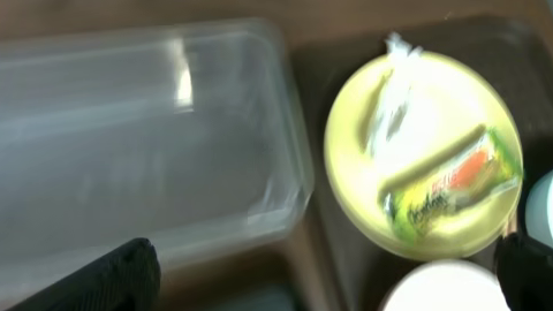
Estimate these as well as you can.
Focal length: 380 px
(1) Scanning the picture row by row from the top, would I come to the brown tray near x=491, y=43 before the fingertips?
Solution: Yes.
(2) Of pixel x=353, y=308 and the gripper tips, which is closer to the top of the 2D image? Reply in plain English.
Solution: The gripper tips are nearer the top of the 2D image than pixel x=353, y=308.
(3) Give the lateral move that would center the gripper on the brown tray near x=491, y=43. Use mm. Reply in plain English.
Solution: The side offset from the fingertips to the brown tray near x=491, y=43 works out to 182 millimetres right.
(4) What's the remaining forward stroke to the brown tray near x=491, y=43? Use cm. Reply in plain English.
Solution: Along the gripper's pointing direction, the brown tray near x=491, y=43 lies ahead of the fingertips by 33.4 centimetres.
